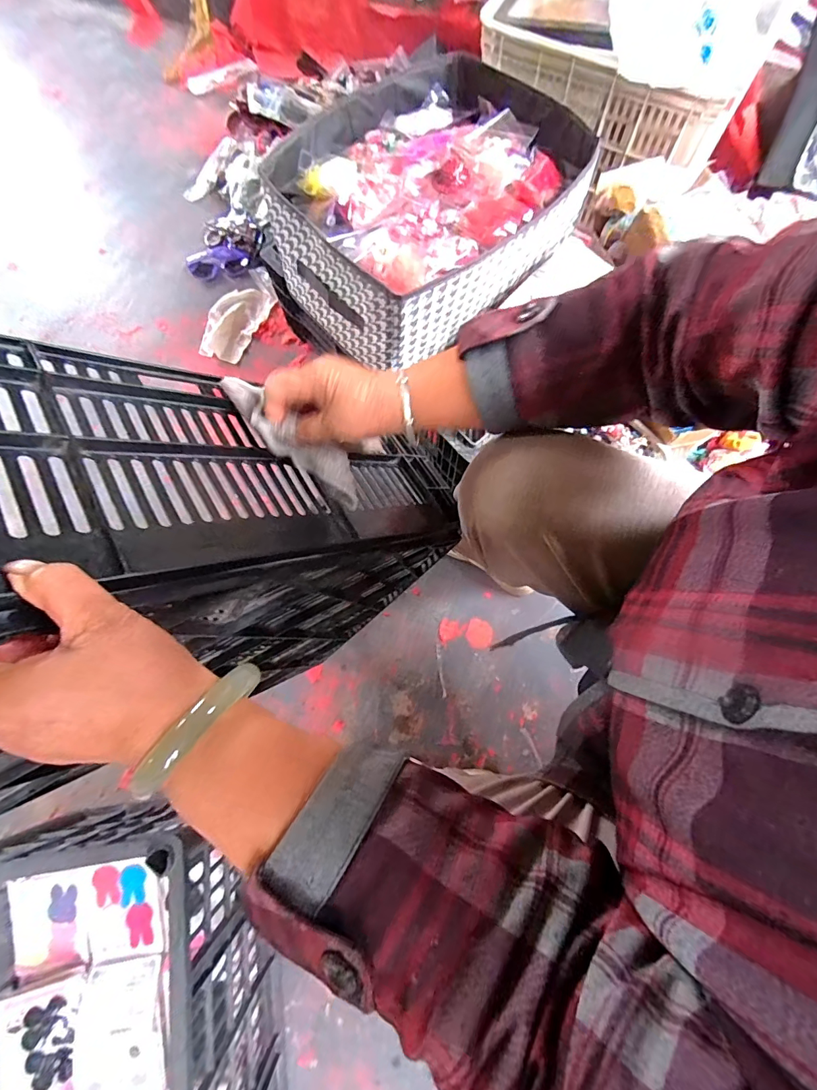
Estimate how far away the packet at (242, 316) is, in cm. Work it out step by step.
Endpoints: (266, 271), (209, 358)
Physical size ≈ 24.2 cm
Size in pixels = √((266 - 209)² + (358 - 271)²) = 104 px
Focal length ≈ 430 px
Depth = focal length × physical size / size in pixels = 430 × 24.2 / 104 = 100.1 cm
